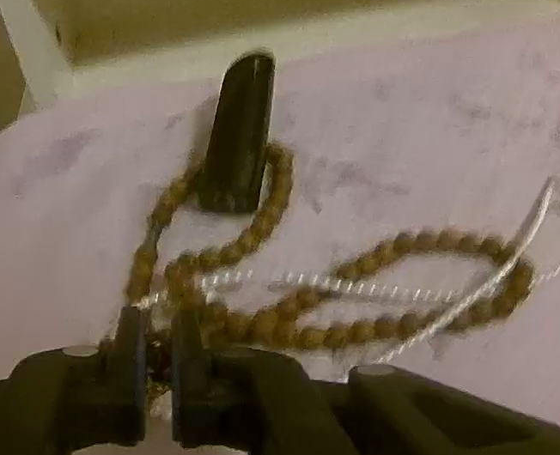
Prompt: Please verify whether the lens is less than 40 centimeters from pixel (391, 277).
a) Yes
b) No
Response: a

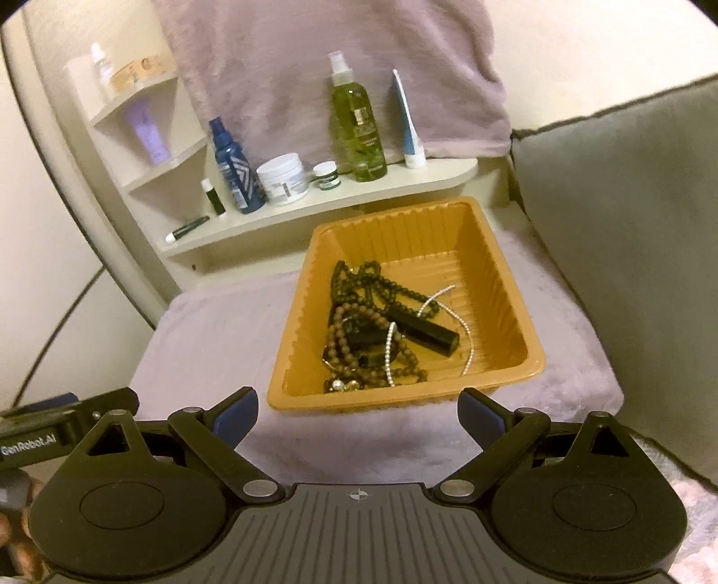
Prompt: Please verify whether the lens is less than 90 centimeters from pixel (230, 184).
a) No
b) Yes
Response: b

